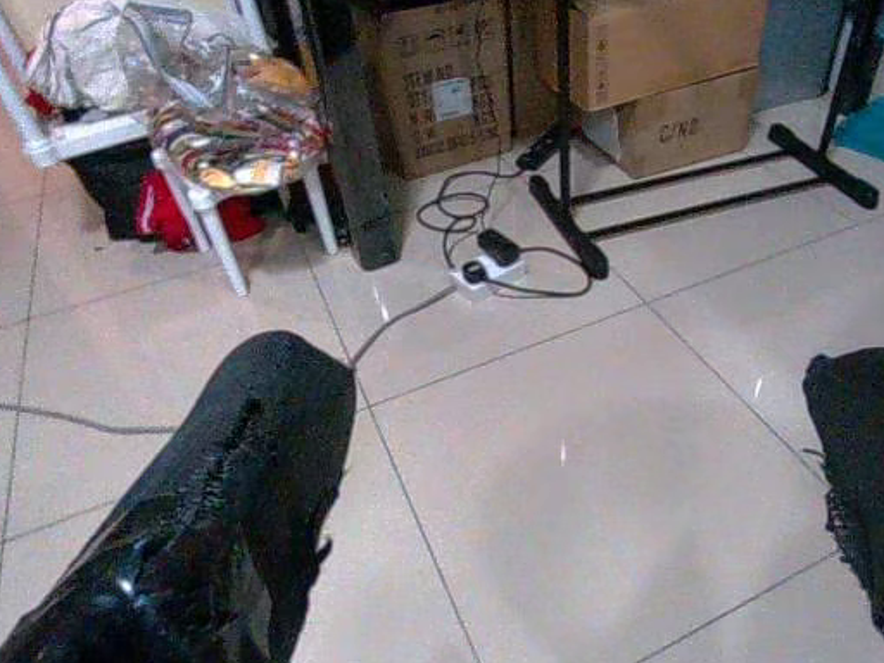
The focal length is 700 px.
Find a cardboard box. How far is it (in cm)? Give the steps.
Pixel: (696, 123)
Edge pixels: (603, 148), (751, 108)
Span in pixels = √((751 - 603)² + (148 - 108)²) = 153 px
Real span ≈ 33.9 cm
Distance from the camera = focal length · real span / span in pixels = 700 · 33.9 / 153 = 155.1 cm
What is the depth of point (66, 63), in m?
1.367
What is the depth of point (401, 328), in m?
1.270
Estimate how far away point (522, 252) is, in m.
1.405
